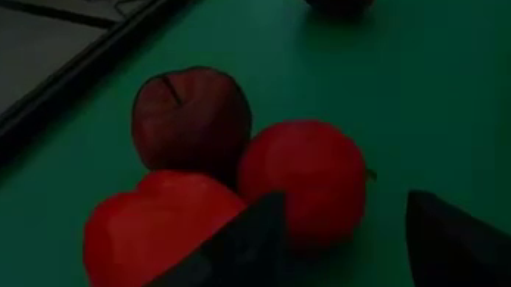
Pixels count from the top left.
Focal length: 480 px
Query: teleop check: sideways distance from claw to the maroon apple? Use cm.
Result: 7.2 to the left
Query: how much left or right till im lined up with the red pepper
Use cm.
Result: 7.5 to the left
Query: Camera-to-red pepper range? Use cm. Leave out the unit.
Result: 19.6
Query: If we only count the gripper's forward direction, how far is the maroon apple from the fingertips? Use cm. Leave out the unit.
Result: 13.9
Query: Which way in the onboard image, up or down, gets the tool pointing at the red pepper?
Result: down
